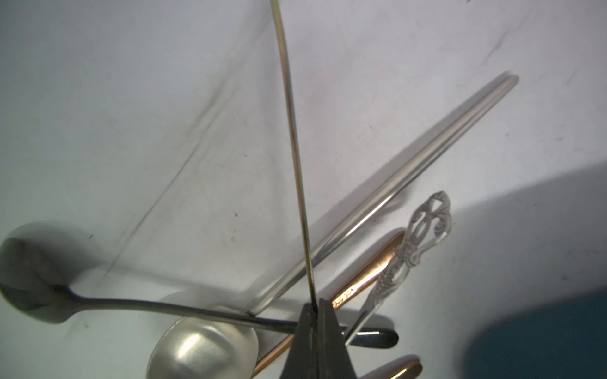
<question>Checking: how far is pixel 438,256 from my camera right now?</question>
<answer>10.8 centimetres</answer>
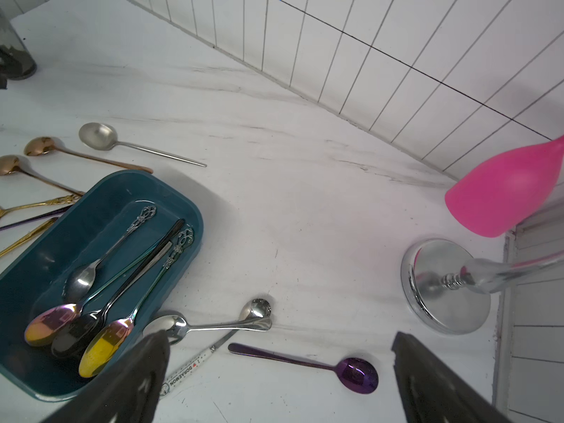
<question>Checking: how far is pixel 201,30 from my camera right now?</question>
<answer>57.0 centimetres</answer>
